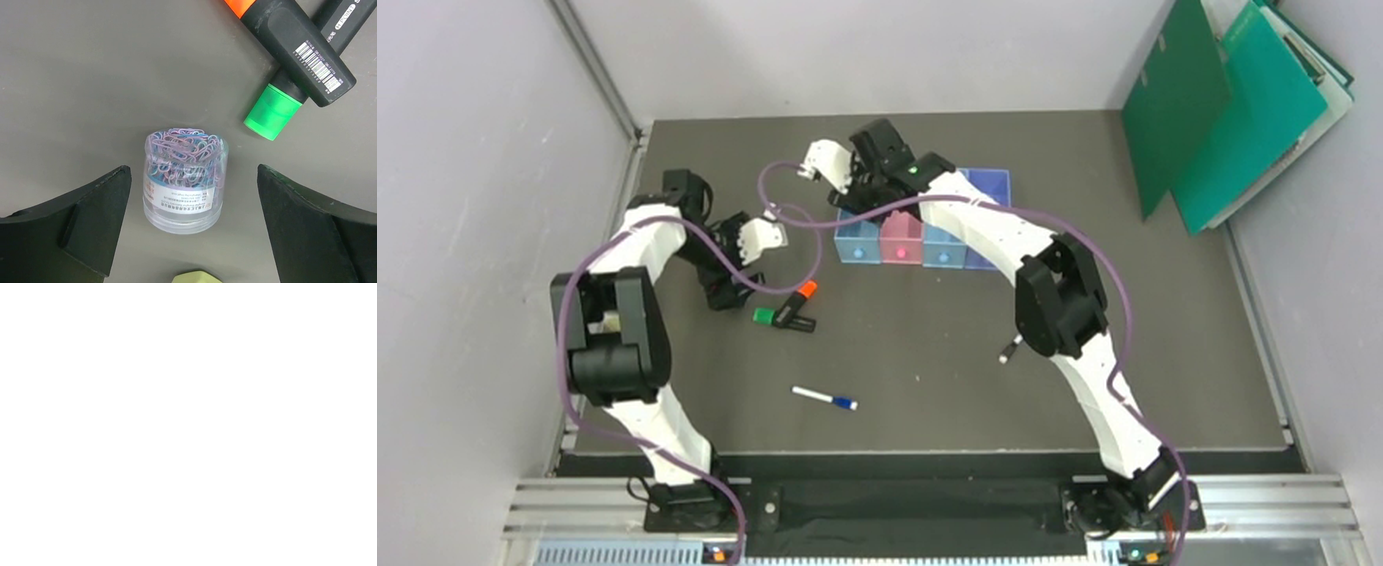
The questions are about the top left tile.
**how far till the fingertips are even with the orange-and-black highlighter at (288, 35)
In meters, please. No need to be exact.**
Approximately 0.05 m.

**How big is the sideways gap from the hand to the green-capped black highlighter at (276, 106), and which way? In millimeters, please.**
About 56 mm right.

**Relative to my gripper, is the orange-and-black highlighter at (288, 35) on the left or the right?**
My answer: right.

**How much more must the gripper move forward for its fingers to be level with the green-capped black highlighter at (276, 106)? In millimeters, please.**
36 mm or so.

